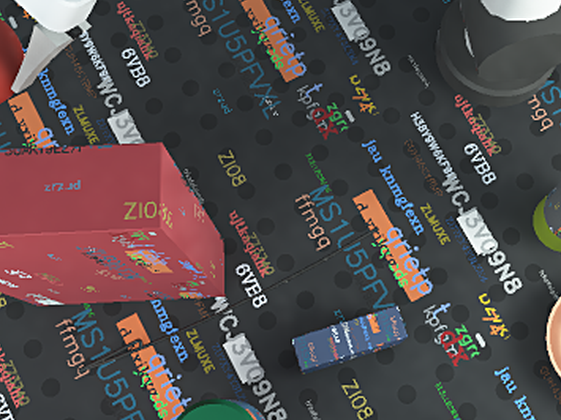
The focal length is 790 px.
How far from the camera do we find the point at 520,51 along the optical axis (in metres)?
0.677

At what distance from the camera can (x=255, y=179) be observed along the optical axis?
2.553 feet

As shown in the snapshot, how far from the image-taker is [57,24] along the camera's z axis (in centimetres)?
54.4

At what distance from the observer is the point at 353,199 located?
76.7 centimetres

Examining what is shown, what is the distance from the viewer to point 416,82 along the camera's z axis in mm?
793

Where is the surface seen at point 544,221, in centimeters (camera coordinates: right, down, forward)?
(24.4, 1.1, 71.4)

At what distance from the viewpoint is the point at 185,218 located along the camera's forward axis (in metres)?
0.559

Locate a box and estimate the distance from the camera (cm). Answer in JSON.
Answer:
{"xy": [49, 221], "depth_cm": 47.9}

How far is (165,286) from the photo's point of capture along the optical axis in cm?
68.0

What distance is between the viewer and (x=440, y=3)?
2.666 ft
